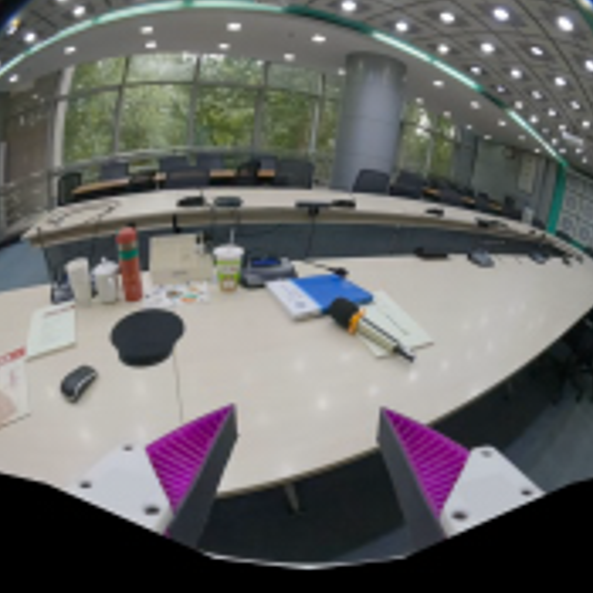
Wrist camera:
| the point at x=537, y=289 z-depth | 1.33 m |
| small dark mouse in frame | yes |
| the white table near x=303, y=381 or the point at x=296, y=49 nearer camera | the white table near x=303, y=381 |
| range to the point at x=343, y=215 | 2.30 m |
